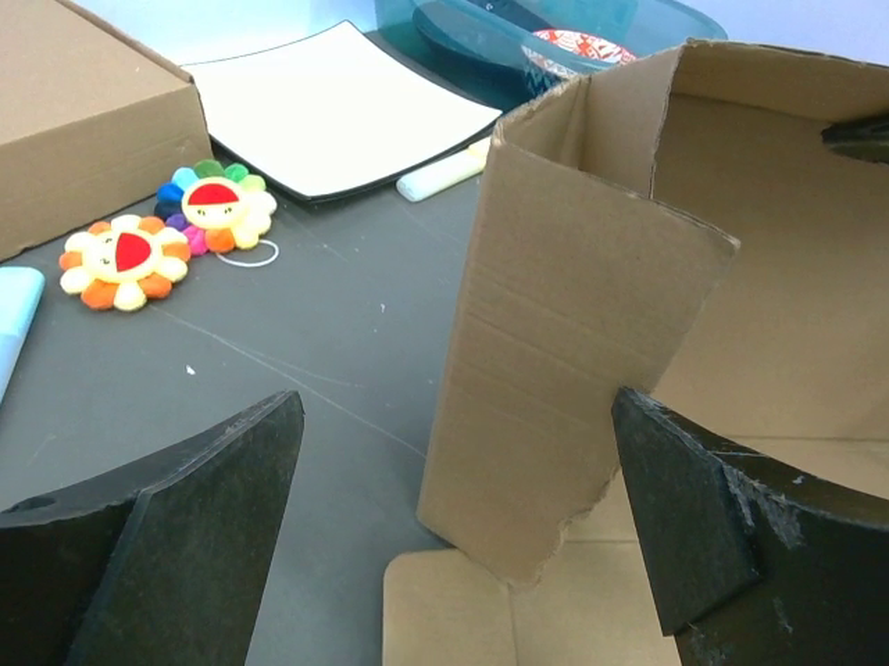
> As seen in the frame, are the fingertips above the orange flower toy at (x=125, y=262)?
no
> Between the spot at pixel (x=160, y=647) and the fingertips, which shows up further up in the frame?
the fingertips
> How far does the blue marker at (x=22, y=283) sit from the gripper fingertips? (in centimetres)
26.6 cm
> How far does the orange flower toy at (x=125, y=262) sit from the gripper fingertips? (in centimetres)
24.4 cm
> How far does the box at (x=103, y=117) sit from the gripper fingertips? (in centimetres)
30.3 cm
